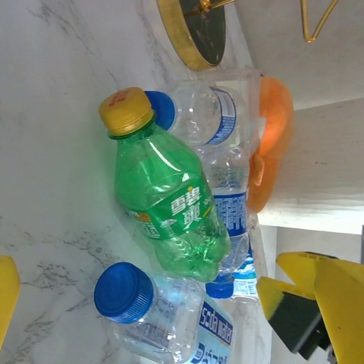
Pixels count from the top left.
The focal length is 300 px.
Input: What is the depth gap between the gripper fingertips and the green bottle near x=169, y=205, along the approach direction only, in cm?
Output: 8.8 centimetres
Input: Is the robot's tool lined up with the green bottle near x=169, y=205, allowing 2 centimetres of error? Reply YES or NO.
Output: NO
